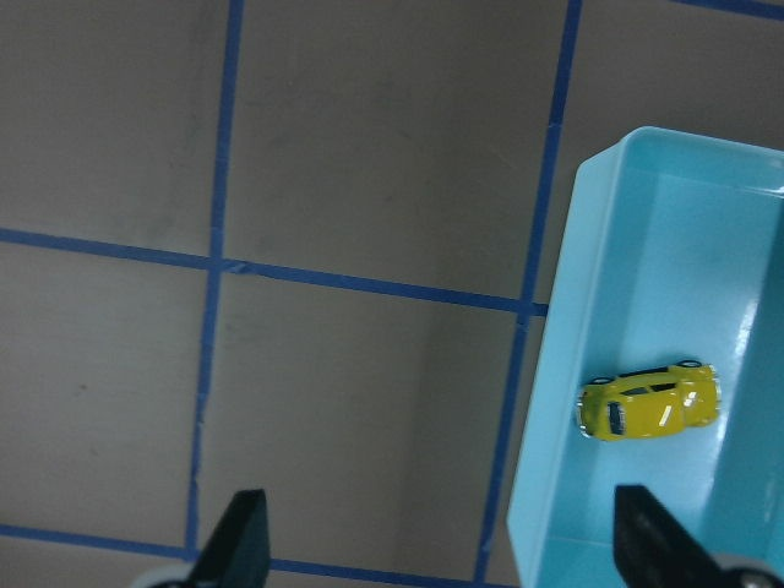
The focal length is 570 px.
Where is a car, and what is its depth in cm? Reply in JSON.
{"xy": [659, 401], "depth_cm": 41.0}
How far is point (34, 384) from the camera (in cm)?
44.3
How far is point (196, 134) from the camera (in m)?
0.415
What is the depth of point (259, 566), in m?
0.136
